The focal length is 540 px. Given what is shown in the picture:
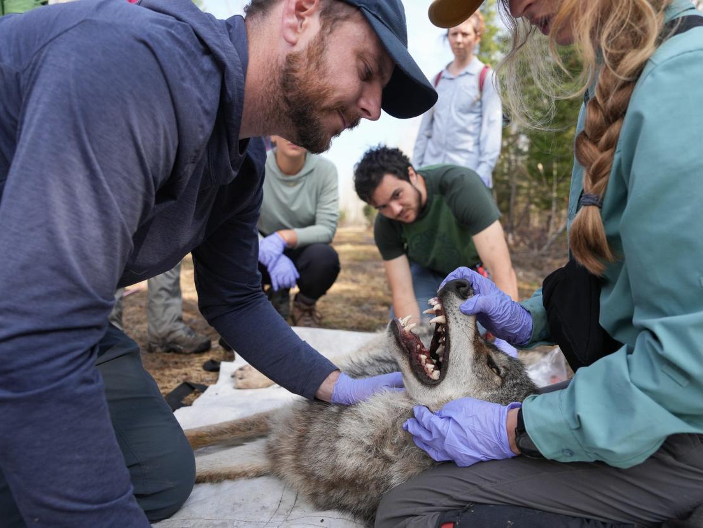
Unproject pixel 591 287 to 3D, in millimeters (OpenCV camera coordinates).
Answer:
(845, 82, 1893)

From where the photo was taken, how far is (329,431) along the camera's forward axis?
8.00ft

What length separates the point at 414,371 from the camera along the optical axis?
2.22 meters

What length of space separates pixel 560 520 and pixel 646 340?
70 cm

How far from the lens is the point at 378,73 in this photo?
1.84 m

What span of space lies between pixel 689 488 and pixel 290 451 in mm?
1634

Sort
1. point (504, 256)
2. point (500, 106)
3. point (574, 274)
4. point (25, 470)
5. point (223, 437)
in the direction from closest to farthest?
point (25, 470) < point (574, 274) < point (223, 437) < point (504, 256) < point (500, 106)

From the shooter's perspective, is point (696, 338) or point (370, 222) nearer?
point (696, 338)

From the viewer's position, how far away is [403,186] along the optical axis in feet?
13.6

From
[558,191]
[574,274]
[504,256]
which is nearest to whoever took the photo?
[574,274]

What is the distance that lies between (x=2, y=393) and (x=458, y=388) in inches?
62.3

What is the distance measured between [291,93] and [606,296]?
1243 millimetres

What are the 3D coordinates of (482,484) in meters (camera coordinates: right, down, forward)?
(0.45, 0.75, 1.83)

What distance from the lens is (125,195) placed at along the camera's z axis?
129 cm

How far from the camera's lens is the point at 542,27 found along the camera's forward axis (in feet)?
6.06

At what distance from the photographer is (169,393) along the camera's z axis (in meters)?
3.77

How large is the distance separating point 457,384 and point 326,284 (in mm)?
3103

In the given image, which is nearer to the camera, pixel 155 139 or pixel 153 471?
pixel 155 139

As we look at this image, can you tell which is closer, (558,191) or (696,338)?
(696,338)

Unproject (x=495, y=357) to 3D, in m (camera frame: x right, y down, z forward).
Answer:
(0.61, 0.40, 2.29)

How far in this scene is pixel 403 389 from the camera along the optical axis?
243 centimetres

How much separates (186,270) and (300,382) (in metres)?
6.32

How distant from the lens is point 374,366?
3.03m
